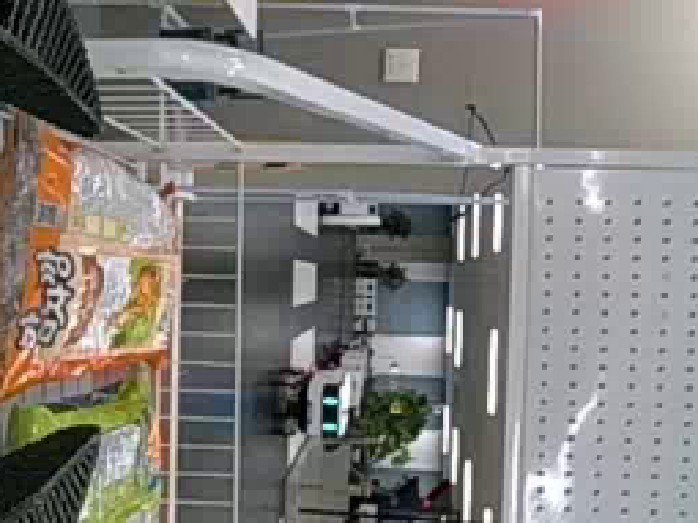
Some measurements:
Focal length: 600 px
- Along the viewing direction, how far away is point [499, 36]? No need to be exact.
- ~7 ft.
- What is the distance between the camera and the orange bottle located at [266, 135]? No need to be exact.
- Can't see any orange bottle.
- Where along the depth axis is point [373, 69], counting from the camera? No need to be exact.
- ~7 ft.
